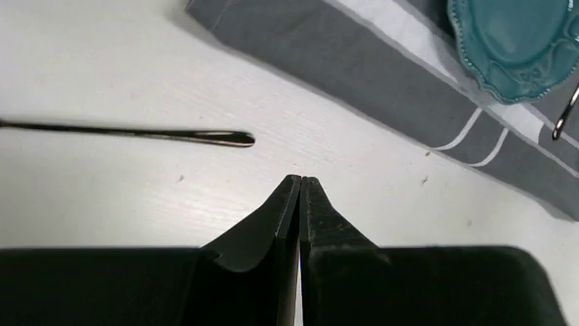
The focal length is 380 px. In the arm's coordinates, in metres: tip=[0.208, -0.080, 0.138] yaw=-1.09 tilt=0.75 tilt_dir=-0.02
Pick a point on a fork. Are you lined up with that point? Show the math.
Fork: at (127, 132)
Where the gripper would land if lowered straight down: (227, 121)
Error right in the picture ≈ -0.065 m
Error up in the picture ≈ -0.001 m
Picture right, in the arm's axes = (cos(yaw), sin(yaw)) = (cos(-1.09), sin(-1.09)) = (0.462, -0.887)
Picture up, in the arm's axes = (-sin(yaw), cos(yaw)) = (0.887, 0.462)
Move = error right × picture right + error up × picture up = -0.065 × (0.462, -0.887) + (-0.001) × (0.887, 0.462) = (-0.031, 0.057) m
Goal = tip + move = (0.208, -0.080) + (-0.031, 0.057) = (0.177, -0.023) m
Length of the move = √((-0.031)² + 0.057²) = 0.065 m
Lined up (within 0.02 m)? 0.065 ≥ 0.02, so no
